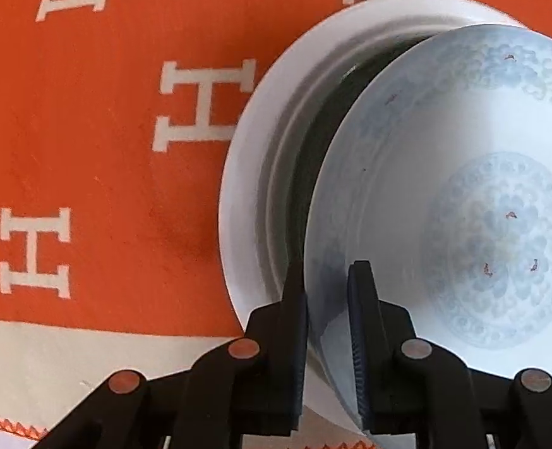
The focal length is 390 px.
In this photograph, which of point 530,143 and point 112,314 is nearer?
point 530,143

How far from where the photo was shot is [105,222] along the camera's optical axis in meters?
0.171

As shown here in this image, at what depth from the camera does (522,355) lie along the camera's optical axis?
0.136 m

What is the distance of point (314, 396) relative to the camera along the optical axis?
15.9cm

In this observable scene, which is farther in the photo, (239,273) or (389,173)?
(239,273)

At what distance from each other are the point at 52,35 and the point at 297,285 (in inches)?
7.26

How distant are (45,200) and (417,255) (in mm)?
171

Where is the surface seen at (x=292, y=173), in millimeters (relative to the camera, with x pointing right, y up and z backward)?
(7, 21, -161)

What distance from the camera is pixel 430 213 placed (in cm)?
13.1

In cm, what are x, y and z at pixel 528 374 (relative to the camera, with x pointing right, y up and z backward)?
(5.0, -3.3, -6.4)

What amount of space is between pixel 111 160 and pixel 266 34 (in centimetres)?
9.6

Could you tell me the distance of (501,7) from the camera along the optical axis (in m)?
0.179

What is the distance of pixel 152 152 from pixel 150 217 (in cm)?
3.0

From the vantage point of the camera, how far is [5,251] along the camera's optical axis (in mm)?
169

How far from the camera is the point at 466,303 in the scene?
13.5 cm

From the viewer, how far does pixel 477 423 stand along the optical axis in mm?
54

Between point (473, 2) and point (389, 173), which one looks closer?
point (389, 173)
